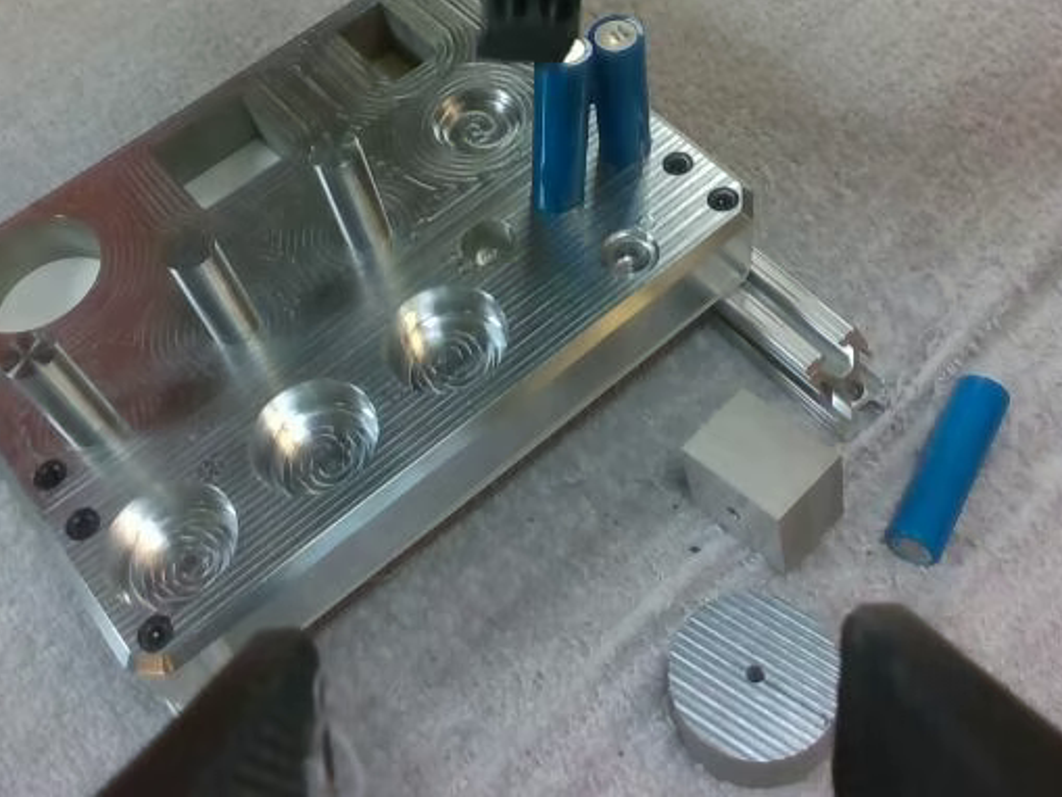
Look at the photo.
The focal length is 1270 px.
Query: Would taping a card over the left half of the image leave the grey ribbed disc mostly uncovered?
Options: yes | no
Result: yes
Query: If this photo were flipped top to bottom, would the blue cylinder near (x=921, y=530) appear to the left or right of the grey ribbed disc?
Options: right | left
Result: right
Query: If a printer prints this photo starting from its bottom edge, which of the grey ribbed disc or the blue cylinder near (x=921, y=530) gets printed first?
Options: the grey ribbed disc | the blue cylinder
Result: the grey ribbed disc
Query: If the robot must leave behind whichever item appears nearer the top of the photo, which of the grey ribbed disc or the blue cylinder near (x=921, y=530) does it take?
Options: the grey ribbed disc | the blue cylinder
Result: the grey ribbed disc
